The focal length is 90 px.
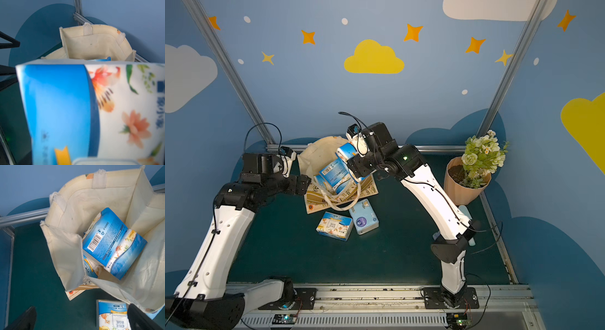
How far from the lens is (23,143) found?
0.454 m

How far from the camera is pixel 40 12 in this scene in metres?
0.522

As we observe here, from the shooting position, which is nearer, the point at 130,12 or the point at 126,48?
the point at 126,48

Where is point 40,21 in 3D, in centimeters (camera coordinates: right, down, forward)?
(-23.2, -32.4, 55.0)

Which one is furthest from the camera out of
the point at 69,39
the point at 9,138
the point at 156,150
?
the point at 9,138

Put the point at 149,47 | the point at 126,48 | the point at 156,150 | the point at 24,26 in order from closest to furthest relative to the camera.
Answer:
the point at 156,150 → the point at 126,48 → the point at 149,47 → the point at 24,26

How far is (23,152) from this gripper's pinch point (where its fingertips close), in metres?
0.489

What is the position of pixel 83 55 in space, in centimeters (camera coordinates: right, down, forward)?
(0.5, -10.7, 38.5)

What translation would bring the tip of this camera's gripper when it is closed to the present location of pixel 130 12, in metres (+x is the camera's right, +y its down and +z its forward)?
(0.210, -0.352, 0.299)

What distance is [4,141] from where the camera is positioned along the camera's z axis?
1.525 feet

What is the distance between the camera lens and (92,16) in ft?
1.970

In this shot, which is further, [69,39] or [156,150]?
[69,39]

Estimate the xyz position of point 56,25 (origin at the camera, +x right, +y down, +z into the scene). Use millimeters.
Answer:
(-164, -344, 614)

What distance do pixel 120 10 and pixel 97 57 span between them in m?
0.258

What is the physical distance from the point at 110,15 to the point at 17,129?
0.715 m

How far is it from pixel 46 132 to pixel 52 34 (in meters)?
0.689

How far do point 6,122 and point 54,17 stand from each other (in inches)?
23.11

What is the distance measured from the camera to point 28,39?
566 mm

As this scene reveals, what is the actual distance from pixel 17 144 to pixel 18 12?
22.12 inches

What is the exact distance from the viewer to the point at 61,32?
29.3cm

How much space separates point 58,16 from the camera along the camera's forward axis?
1.941ft

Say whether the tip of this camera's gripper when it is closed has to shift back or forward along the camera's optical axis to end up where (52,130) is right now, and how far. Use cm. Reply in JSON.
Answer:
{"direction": "back", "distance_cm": 4.9}

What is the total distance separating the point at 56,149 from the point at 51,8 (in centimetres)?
67.0

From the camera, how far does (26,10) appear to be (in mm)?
482

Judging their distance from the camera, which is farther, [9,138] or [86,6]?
[86,6]

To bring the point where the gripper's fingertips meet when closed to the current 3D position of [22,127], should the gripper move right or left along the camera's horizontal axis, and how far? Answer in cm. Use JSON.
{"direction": "left", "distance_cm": 28.8}

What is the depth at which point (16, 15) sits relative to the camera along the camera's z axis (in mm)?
469
